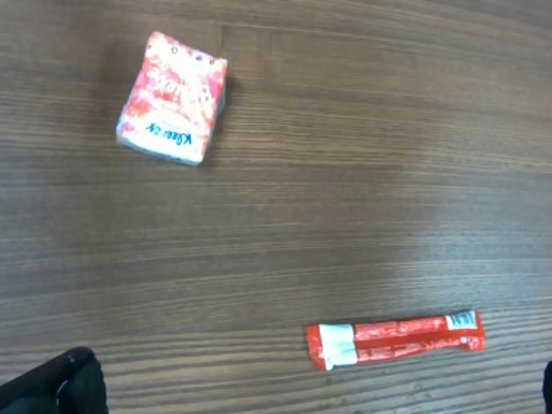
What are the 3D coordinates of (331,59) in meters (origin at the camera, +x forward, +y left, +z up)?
(0.381, -0.045, 0.119)

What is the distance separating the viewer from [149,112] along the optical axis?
309 millimetres

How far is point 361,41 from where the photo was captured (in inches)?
15.38

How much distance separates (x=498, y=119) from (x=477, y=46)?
72 millimetres

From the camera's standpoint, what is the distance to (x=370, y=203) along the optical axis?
37.6cm

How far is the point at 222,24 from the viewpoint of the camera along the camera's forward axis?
1.177 ft

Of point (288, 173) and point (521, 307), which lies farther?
point (521, 307)

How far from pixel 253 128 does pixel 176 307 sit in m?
0.137

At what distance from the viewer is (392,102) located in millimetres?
392

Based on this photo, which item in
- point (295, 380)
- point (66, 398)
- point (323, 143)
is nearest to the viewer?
point (66, 398)

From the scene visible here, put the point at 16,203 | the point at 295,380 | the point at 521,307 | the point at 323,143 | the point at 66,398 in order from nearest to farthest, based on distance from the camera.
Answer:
1. the point at 66,398
2. the point at 16,203
3. the point at 295,380
4. the point at 323,143
5. the point at 521,307

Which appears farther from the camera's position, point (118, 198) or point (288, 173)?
point (288, 173)

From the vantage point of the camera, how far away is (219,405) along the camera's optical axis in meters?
0.327

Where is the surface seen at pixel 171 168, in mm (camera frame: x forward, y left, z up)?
(336, 71, 27)

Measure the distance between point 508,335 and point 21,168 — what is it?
0.396 meters

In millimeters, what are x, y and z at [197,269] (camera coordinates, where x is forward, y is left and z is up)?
(333, 52, -42)

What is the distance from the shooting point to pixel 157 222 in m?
0.330

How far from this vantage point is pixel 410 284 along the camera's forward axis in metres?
0.377

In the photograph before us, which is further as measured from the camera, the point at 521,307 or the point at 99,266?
the point at 521,307

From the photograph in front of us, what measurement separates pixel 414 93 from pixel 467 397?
0.261m

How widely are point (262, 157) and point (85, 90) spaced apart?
0.407 feet

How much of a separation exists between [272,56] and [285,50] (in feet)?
0.041

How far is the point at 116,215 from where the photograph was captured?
12.73 inches
